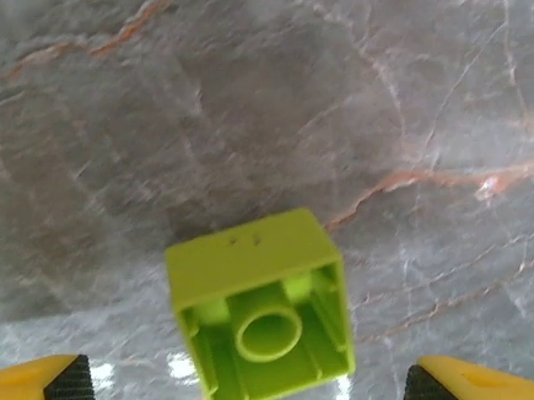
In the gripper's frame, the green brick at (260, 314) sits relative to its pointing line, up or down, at 13 millimetres up.
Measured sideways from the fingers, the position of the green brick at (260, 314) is 2 millimetres to the right.
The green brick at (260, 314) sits 90 millimetres from the camera.
